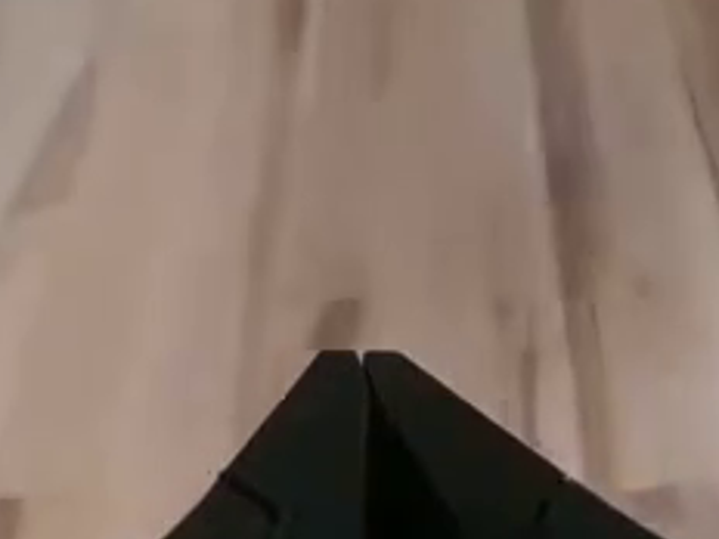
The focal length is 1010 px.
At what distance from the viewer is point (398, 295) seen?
0.295 m

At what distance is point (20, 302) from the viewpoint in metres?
0.354

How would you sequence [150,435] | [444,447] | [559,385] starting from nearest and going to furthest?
1. [444,447]
2. [559,385]
3. [150,435]

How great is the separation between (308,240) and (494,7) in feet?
0.375

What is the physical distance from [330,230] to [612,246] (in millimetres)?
88

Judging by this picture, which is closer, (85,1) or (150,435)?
(150,435)

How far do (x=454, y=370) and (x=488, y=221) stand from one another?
51 mm

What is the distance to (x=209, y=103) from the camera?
0.388 metres

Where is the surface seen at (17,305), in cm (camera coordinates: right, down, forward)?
(-12.3, 1.3, 35.3)

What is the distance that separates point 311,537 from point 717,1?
301 mm

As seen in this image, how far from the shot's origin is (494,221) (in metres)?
0.299

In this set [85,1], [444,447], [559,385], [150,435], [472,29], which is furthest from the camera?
[85,1]

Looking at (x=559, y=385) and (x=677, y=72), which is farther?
(x=677, y=72)

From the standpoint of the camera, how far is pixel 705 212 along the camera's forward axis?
0.276 metres

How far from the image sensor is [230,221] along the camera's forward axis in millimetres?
340

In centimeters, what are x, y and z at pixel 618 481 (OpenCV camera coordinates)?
(5.8, 4.8, 23.8)

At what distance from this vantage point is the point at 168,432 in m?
0.292

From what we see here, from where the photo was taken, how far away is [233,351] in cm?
30.3

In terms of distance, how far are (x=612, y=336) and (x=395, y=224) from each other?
3.11 inches

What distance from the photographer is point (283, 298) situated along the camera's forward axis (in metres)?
0.310

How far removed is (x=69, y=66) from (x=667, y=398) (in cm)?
31.1

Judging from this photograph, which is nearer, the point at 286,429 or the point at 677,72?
the point at 286,429

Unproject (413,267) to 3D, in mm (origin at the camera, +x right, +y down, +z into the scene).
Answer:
(15, -1, 299)
